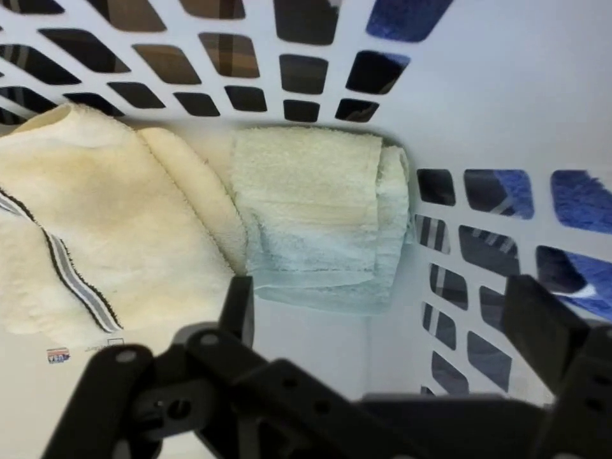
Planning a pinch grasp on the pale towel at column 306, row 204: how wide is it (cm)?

12.0

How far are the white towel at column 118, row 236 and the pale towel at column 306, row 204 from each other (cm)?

12.8

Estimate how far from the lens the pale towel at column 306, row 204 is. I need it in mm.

328

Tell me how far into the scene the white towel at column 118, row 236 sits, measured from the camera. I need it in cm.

31.0

